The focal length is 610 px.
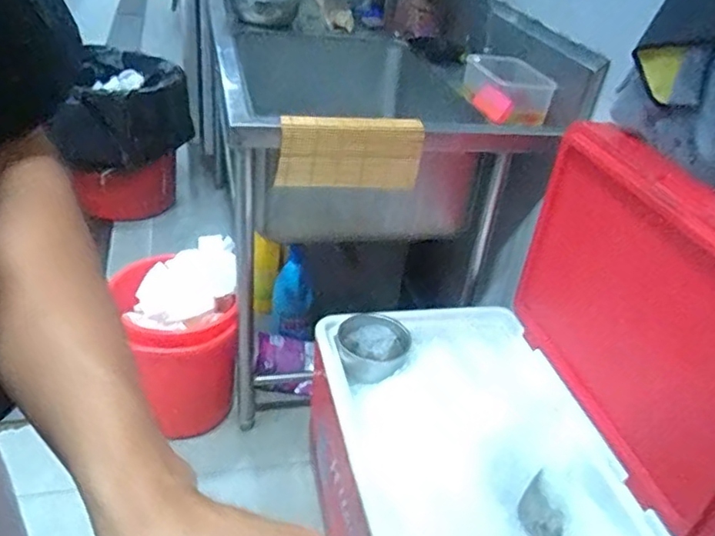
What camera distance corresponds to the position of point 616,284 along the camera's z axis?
103.0 centimetres

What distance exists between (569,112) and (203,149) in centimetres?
155.3

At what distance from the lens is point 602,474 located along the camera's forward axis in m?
0.982

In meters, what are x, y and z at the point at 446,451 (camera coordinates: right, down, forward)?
(0.157, 0.323, 1.060)

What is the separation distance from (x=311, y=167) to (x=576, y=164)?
1.573 feet

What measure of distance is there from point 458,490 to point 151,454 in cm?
82.5

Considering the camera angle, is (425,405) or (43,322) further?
(425,405)

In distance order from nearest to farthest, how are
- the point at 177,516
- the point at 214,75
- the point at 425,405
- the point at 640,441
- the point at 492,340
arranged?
the point at 177,516, the point at 640,441, the point at 425,405, the point at 492,340, the point at 214,75

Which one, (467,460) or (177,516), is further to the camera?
(467,460)

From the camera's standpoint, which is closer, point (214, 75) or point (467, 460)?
point (467, 460)

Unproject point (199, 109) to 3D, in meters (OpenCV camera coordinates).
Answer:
(-0.590, -0.594, 2.308)

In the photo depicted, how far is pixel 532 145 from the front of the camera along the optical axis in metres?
1.199

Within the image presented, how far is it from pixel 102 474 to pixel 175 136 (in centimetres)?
216.7

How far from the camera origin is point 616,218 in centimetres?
99.7

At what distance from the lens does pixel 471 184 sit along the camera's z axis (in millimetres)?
1357

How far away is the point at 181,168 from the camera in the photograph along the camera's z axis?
7.712ft

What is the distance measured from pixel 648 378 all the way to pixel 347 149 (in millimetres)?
653

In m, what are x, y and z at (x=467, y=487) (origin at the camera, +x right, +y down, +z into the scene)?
(0.185, 0.368, 1.011)

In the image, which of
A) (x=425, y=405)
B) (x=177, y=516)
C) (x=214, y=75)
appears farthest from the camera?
(x=214, y=75)

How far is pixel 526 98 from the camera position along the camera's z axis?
1302 millimetres

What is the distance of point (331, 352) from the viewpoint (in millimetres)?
1161

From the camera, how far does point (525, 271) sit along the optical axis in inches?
50.65

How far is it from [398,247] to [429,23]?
2.192 ft
